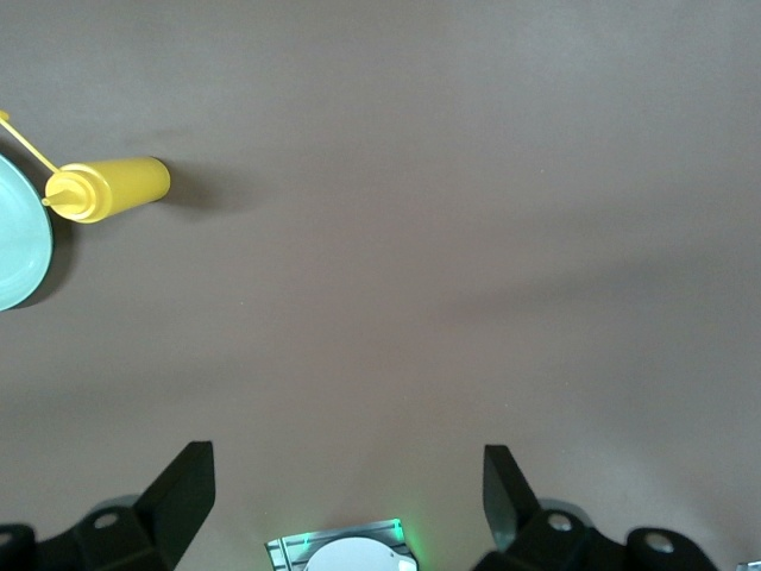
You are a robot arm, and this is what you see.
The side-to-side move that centers the gripper on the yellow plastic squeeze bottle located at (x=86, y=193) is 0.221 metres left.
The yellow plastic squeeze bottle located at (x=86, y=193) has a depth from the camera of 0.358 metres.
For the fingers to point right at the yellow plastic squeeze bottle located at (x=86, y=193), the wrist-cam view says move up.
